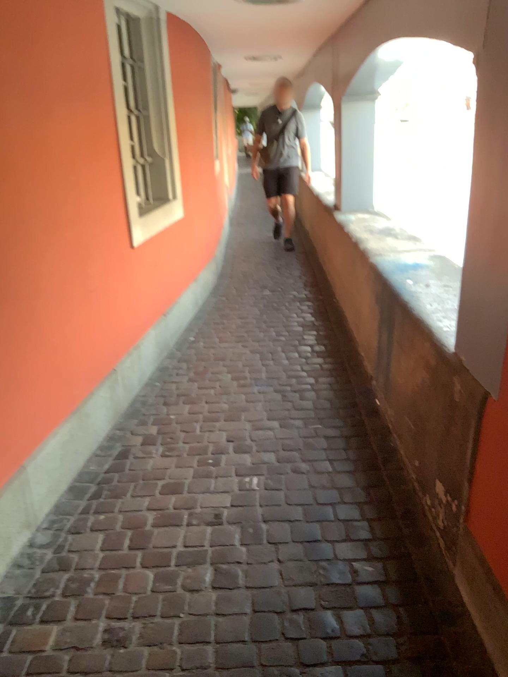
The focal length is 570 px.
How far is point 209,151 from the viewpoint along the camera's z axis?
15.4ft

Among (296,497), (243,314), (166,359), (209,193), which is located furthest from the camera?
(209,193)

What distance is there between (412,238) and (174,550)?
2358mm

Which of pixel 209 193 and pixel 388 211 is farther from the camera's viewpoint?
pixel 209 193

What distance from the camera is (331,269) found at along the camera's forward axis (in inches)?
171

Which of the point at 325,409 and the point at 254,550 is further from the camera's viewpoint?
the point at 325,409

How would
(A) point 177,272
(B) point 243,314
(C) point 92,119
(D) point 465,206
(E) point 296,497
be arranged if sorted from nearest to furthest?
1. (D) point 465,206
2. (E) point 296,497
3. (C) point 92,119
4. (A) point 177,272
5. (B) point 243,314

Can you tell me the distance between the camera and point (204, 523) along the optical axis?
2037 mm

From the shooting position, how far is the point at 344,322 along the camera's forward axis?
3.88 metres

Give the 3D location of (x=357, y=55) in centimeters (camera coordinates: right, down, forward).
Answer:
(60, -165, 333)

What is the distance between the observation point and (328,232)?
446cm

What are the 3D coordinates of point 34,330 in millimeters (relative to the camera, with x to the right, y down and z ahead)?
(-800, -22, 2051)

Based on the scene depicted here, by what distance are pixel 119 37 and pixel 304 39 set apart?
5.79ft

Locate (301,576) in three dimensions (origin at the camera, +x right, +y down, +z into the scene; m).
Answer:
(0.15, 0.75, 1.78)

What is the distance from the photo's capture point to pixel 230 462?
7.85ft

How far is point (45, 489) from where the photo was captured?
6.93 feet

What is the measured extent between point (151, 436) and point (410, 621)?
1.41 meters

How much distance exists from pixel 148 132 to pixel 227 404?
1729 millimetres

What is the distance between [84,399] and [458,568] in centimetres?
162

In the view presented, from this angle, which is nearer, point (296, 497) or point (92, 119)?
point (296, 497)

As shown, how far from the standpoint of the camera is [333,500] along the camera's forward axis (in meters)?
2.13

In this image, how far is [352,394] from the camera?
9.60ft

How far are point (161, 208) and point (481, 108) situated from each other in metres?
2.40
